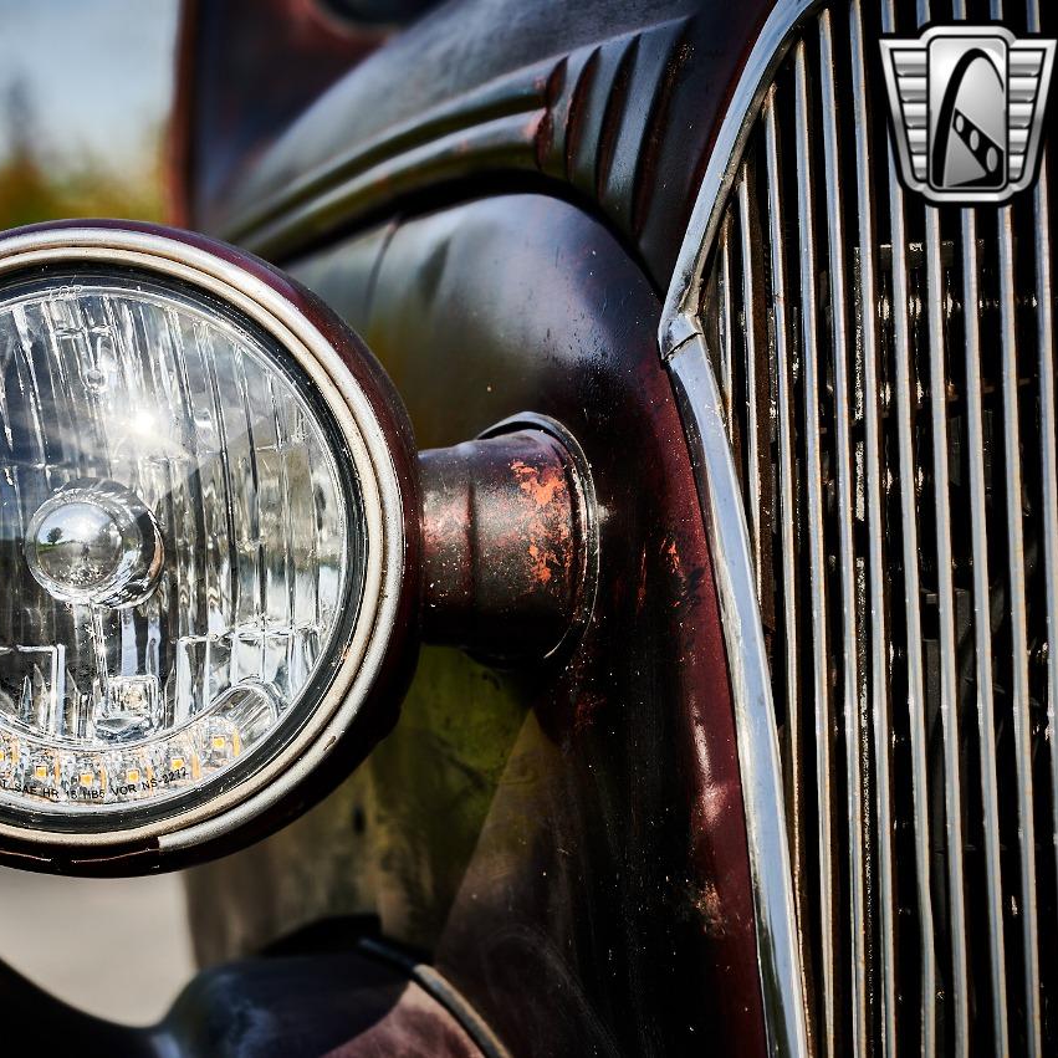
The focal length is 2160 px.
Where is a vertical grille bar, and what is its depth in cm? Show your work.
Pixel: (841, 527)
Endpoints: (824, 10), (864, 1044)
Apparent size = sqrt((864 - 824)**2 + (1044 - 10)**2) = 1035 px
Actual size ~ 31.9 cm
Distance = focal length * actual size / apparent size = 2160 * 31.9 / 1035 = 66.6 cm
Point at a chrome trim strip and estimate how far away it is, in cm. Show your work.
Pixel: (745, 701)
Endpoints: (694, 340), (796, 1052)
Apparent size = sqrt((796 - 694)**2 + (1052 - 340)**2) = 719 px
Actual size ~ 22.4 cm
Distance = focal length * actual size / apparent size = 2160 * 22.4 / 719 = 67.3 cm
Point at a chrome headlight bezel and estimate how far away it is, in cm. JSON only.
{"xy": [359, 455], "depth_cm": 67.8}
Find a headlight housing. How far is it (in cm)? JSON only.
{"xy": [93, 547], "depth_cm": 69.0}
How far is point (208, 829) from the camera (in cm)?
67.7
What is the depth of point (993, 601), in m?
0.655
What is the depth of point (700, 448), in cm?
68.6
